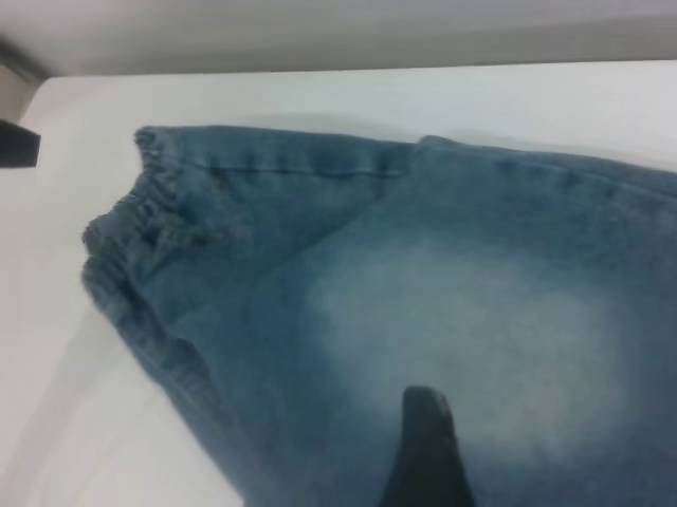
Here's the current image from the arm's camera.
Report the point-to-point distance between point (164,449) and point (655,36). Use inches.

16.8

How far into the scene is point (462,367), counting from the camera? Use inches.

12.4

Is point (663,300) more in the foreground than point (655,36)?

Yes

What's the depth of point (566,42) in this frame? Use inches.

17.7

